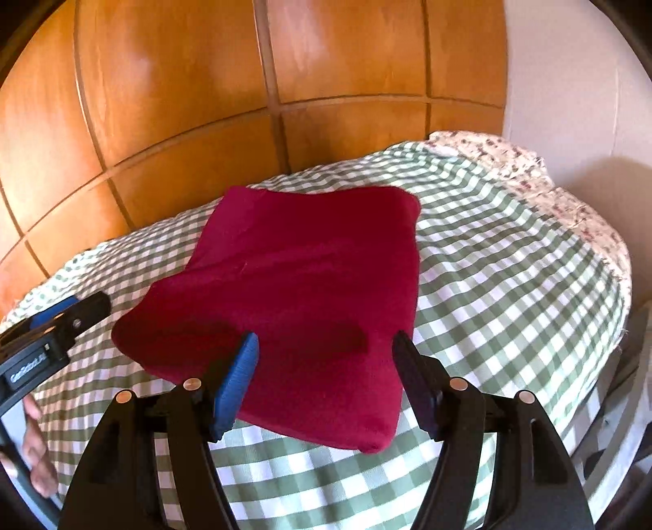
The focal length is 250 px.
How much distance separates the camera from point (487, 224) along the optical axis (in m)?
0.321

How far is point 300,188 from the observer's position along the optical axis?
1.348ft

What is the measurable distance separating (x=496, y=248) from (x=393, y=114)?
0.419m

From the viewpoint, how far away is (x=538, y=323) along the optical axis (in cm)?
18.2

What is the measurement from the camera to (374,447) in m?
0.105

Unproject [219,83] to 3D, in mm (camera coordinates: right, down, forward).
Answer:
(-199, -354, 344)

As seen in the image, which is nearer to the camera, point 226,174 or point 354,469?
point 354,469

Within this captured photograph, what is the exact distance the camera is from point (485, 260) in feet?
0.851

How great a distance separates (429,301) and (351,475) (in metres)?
0.163

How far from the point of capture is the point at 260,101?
400 millimetres

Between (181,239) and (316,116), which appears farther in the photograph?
(316,116)

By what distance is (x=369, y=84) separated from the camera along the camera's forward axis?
1.440ft

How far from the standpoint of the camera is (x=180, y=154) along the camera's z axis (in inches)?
15.95

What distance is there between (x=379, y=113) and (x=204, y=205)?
0.433 m

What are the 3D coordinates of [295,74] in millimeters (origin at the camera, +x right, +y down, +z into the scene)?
(-60, -389, 383)

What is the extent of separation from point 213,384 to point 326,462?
0.362ft

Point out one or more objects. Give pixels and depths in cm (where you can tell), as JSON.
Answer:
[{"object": "dark red garment", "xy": [310, 294]}, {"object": "floral pillow", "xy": [509, 163], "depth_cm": 42.4}, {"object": "green-and-white checked bed cover", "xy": [509, 285], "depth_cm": 22.4}]

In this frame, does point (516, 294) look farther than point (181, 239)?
No
